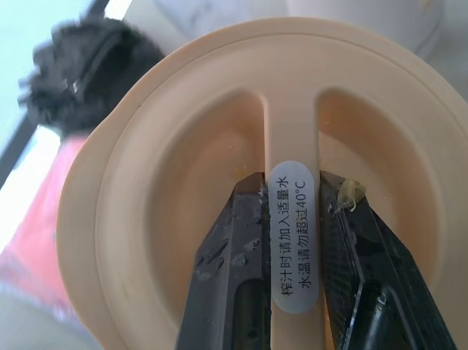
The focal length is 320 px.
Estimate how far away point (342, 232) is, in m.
0.070
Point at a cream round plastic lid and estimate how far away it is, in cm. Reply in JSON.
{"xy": [321, 94], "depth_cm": 10.2}
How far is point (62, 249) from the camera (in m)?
0.093
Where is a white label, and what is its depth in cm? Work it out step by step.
Location: (290, 182)
Endpoints: (291, 161), (295, 313)
Size in pixels = √((295 - 291)² + (313 - 161)²) = 152 px
True size ≈ 4.0 cm
Depth = focal length × true size / size in pixels = 320 × 4.0 / 152 = 8.4 cm
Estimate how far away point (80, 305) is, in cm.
9.1
